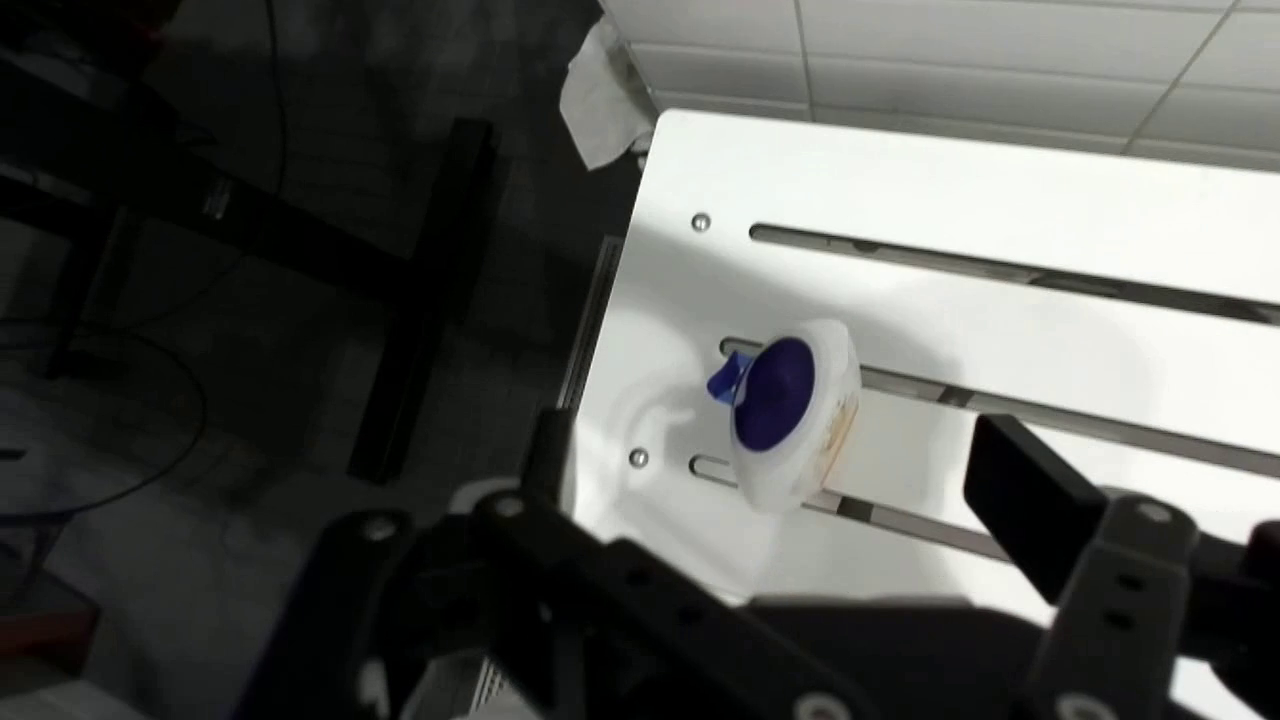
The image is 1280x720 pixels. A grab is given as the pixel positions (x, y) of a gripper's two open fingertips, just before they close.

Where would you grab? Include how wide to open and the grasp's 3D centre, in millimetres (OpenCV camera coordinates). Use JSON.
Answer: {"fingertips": [[721, 394], [859, 435]], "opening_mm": 76, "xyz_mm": [78, 29, 390]}

